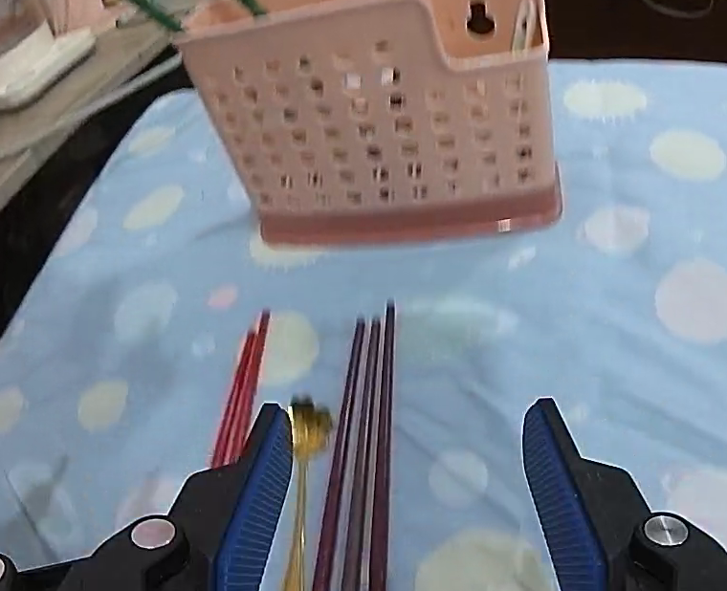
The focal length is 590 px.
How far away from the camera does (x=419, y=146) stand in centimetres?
29.2

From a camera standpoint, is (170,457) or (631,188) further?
(631,188)

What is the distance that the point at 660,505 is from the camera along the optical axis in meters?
0.199

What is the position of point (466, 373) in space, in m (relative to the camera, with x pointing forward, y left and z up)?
(0.267, -0.047, -0.036)

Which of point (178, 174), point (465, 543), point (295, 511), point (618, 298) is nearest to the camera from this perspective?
point (465, 543)

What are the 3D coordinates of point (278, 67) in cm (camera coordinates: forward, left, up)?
(27.5, 4.3, 11.2)

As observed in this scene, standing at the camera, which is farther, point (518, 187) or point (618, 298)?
point (518, 187)

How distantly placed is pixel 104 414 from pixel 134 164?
0.902ft

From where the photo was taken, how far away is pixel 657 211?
0.982ft

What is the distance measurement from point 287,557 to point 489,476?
0.091 metres

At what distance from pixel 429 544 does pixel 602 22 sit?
625mm

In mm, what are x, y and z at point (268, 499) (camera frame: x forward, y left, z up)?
(100, 17, -36)

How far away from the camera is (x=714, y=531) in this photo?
0.603 feet

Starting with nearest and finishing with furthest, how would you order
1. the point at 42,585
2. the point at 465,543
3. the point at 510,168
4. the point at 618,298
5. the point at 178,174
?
the point at 42,585
the point at 465,543
the point at 618,298
the point at 510,168
the point at 178,174

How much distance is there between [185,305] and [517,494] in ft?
0.739

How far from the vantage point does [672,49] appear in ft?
2.001

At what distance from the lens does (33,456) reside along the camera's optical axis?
297mm

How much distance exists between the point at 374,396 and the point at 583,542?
0.648 ft

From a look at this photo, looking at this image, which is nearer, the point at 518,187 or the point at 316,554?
the point at 316,554

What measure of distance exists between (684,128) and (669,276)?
13.9cm

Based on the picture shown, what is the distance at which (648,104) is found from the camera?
0.367m

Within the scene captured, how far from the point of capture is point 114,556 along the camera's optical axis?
0.072 m

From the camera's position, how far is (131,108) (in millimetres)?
621
